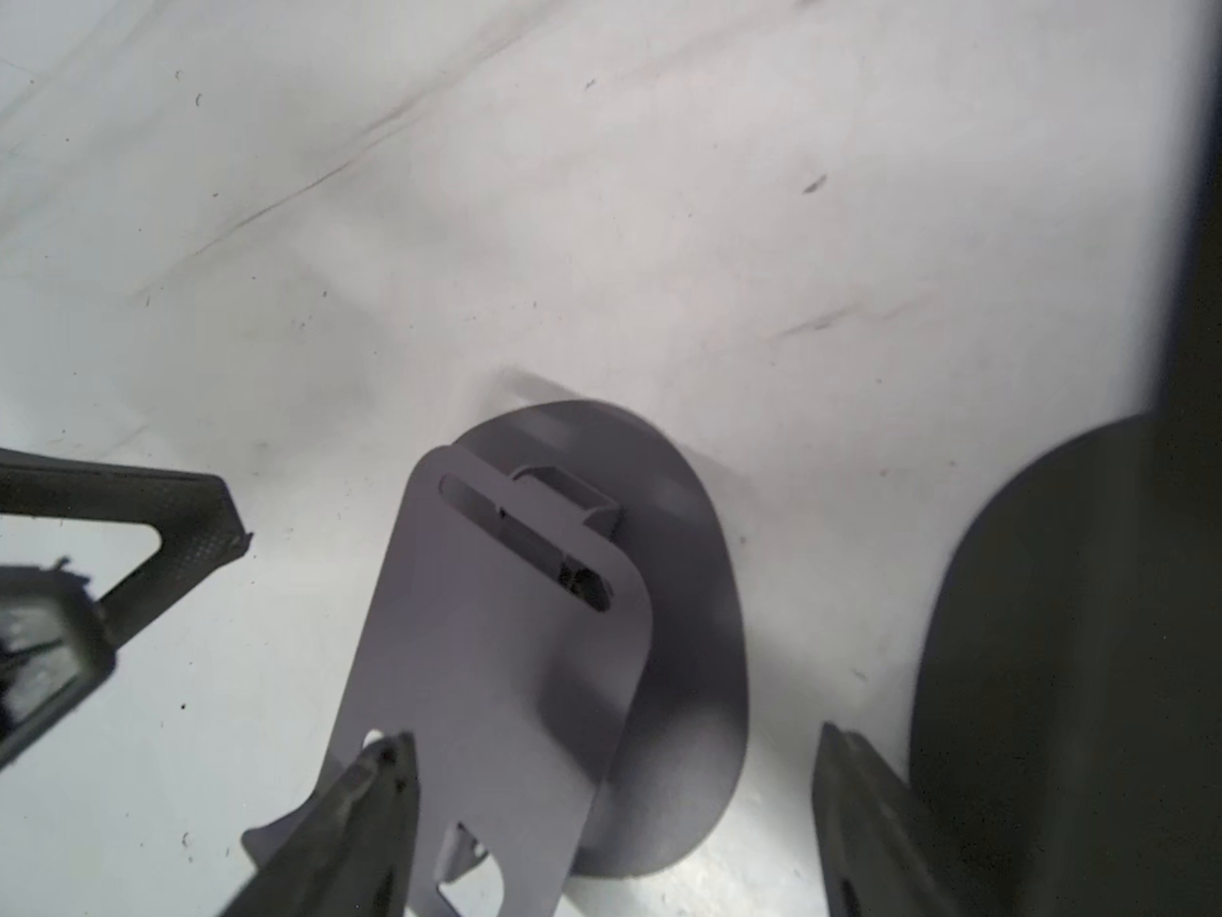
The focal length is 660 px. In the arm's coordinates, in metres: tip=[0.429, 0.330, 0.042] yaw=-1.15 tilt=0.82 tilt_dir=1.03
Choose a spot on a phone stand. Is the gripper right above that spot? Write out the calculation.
Phone stand: at (508, 675)
Going straight down, the gripper lands at: (680, 734)
Offset right in the image: about -0.023 m
Offset up in the image: about 0.009 m
Image right, in the arm's axes = (cos(yaw), sin(yaw)) = (cos(-1.15), sin(-1.15)) = (0.408, -0.913)
Image up, in the arm's axes = (-sin(yaw), cos(yaw)) = (0.913, 0.408)
Move = offset right * image right + offset up * image up = -0.023 * (0.408, -0.913) + 0.009 * (0.913, 0.408) = (-0.001, 0.025) m
Goal = tip + move = (0.429, 0.330) + (-0.001, 0.025) = (0.428, 0.355) m
Length of the move = sqrt((-0.001)^2 + 0.025^2) = 0.025 m
Lined up (within 0.02 m)? 0.025 >= 0.02, so no
